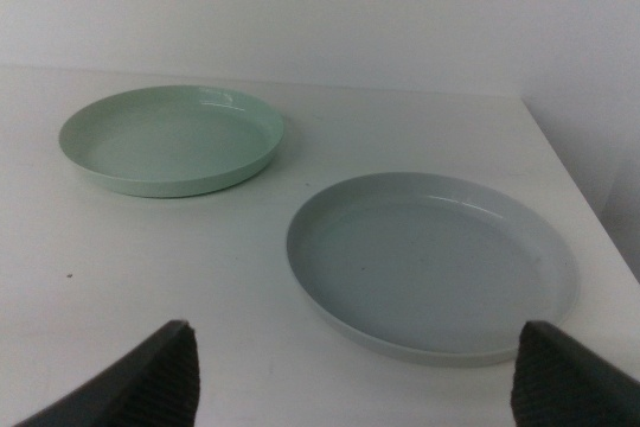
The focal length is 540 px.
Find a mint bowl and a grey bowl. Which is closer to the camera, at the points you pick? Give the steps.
Mint bowl: pixel (172, 136), depth ≈ 50.8 cm
Grey bowl: pixel (427, 255), depth ≈ 38.0 cm
Comparison: 38.0 < 50.8
Closer: grey bowl
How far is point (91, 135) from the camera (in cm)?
49.5
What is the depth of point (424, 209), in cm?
42.9
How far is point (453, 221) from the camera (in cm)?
41.8
